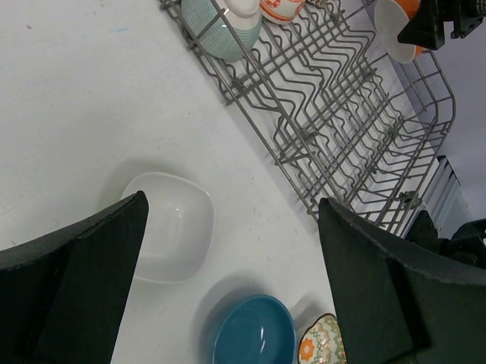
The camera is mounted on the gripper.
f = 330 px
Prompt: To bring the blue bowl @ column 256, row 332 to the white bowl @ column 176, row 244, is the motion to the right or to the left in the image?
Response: Left.

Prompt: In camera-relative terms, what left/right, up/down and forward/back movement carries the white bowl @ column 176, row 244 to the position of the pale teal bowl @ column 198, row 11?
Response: Right by 22 mm, then up by 272 mm, then forward by 24 mm.

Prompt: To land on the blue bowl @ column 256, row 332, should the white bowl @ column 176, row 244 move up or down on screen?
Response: Down.

